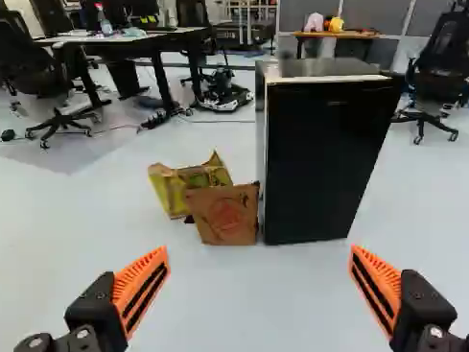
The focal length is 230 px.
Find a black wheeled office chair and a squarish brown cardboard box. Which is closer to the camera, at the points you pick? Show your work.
Black wheeled office chair: at (32, 62), depth: about 178.7 cm
Squarish brown cardboard box: at (226, 215), depth: about 115.6 cm
Comparison: 115.6 < 178.7
Answer: squarish brown cardboard box
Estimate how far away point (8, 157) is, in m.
1.952
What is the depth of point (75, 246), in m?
1.209
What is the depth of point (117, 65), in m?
3.007
